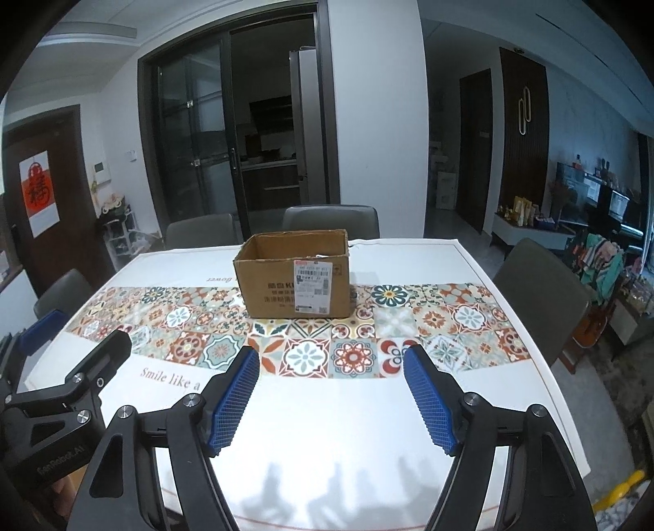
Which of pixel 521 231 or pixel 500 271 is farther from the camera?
pixel 521 231

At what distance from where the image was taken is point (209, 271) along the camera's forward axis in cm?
76.6

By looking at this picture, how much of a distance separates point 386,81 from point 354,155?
1.803 ft

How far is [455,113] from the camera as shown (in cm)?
268.9

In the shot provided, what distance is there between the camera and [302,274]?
48.4 centimetres

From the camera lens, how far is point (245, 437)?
319 millimetres

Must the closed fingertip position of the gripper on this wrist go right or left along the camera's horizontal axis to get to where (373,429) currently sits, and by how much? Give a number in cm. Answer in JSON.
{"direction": "right", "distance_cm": 6.3}

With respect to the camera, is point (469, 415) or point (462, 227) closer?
point (469, 415)

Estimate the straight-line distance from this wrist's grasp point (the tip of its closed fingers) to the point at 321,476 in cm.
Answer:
26.7

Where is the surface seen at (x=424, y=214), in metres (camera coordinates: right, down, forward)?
(0.647, -0.462, 1.615)

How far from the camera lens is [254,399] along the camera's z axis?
0.38 m

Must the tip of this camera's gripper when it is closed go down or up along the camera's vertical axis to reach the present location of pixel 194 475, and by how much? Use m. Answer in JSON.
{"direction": "down", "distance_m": 0.017}

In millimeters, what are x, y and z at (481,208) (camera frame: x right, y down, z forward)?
(1843, -897, 2588)

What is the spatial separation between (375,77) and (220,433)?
67.27 inches

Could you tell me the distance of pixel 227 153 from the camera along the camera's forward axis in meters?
1.55

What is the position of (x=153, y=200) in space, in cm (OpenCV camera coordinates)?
(-147.7, -68.0, 165.0)

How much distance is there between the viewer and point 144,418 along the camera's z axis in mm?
65

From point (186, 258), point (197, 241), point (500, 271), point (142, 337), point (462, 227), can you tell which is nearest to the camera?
point (142, 337)

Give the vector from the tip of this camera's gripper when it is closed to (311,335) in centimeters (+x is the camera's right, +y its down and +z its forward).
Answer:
(-4.1, 7.3, 38.0)

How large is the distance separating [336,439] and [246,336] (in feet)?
0.97

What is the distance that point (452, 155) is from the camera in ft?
10.06

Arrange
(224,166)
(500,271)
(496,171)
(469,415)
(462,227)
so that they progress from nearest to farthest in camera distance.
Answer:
1. (469,415)
2. (500,271)
3. (224,166)
4. (496,171)
5. (462,227)

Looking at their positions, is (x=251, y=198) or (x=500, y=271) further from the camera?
(x=251, y=198)

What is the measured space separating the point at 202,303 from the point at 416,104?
61.64 inches

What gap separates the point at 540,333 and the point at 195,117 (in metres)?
2.25

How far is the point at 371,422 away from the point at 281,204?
359.2 centimetres

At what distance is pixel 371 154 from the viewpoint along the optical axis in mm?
1430
